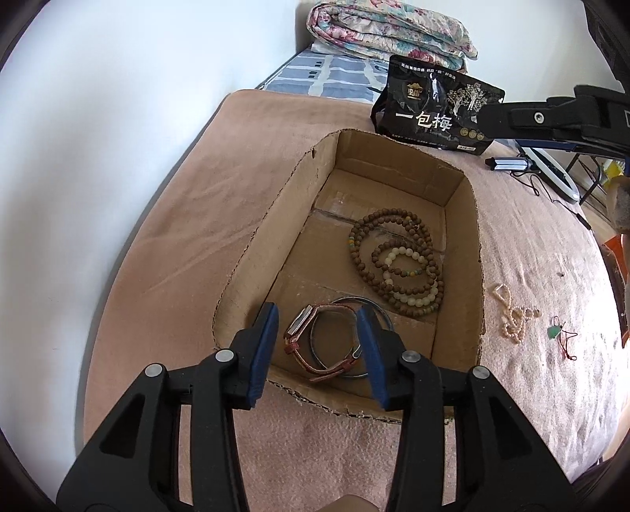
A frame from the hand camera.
the point at (249, 353) z distance from camera ... 7.8 cm
more distant of the point at (454, 355) / the point at (209, 211) ... the point at (209, 211)
the box near (271, 220) camera distance ... 18.4 cm
the point at (129, 347) camera depth ... 16.4 cm
the point at (460, 334) distance from lens ... 15.7 cm
depth reading for the point at (128, 282) ... 19.7 cm
the point at (213, 184) range from camera ... 27.9 cm
measured distance the box near (271, 220) to the point at (460, 334) ... 17.4 cm
